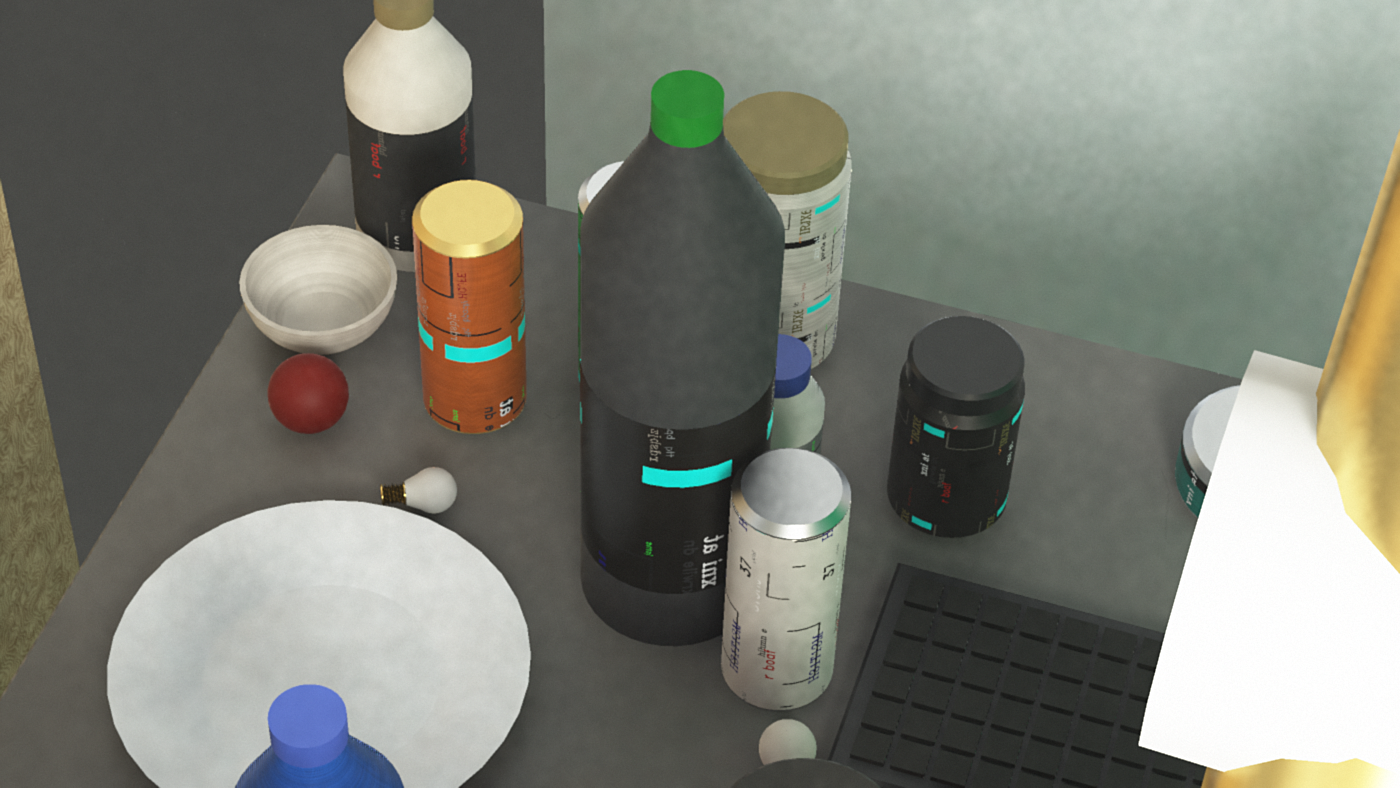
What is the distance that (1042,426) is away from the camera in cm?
146.9

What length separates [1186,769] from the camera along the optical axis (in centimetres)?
130.5

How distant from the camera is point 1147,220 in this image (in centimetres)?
192.5

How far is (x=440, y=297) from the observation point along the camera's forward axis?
138.0 cm

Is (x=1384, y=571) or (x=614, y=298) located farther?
(x=614, y=298)

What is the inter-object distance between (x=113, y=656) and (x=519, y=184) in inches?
59.30

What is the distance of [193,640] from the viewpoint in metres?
1.350

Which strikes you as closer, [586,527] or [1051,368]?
[586,527]

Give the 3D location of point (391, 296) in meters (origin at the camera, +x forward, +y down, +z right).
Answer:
(1.471, -0.050, -0.159)

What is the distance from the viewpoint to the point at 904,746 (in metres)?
1.309

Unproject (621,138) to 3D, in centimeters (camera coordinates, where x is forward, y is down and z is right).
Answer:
(202.7, -18.1, -5.6)

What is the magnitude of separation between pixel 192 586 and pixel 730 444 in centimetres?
28.2

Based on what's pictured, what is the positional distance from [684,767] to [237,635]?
22.4 cm

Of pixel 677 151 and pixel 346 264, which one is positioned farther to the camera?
pixel 346 264

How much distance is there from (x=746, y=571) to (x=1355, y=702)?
0.680 metres

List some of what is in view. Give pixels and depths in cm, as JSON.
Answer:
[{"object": "jar", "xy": [956, 426], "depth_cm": 135.0}, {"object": "ball", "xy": [308, 393], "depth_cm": 142.1}]

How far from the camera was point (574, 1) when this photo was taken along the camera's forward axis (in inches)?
76.73

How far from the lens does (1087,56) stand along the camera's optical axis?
184.3 cm
